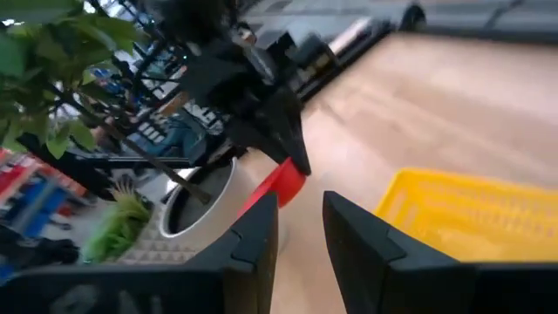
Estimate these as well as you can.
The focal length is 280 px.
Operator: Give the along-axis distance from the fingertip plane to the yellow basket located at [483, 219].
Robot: about 4.9 in
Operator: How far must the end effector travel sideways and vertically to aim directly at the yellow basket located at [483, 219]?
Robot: right by 6.9 in / down by 3.5 in
